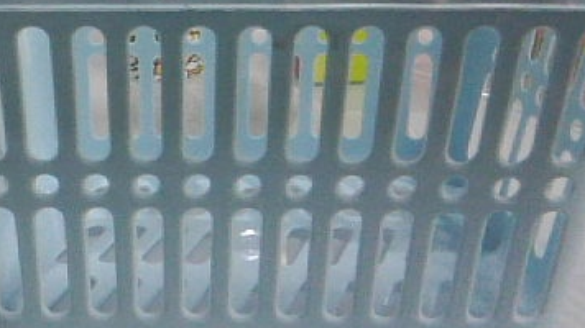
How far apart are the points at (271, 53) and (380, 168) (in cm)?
6.1
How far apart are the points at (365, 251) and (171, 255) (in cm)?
7.6
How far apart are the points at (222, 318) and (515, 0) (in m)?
0.167
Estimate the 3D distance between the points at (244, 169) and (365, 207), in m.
0.049
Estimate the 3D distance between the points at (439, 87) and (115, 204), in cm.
12.5
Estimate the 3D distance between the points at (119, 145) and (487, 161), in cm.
13.5
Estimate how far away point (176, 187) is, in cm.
30.4
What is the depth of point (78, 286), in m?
0.325
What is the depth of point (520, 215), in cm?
30.7
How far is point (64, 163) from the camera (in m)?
0.299
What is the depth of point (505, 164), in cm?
29.7
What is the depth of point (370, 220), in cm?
30.7
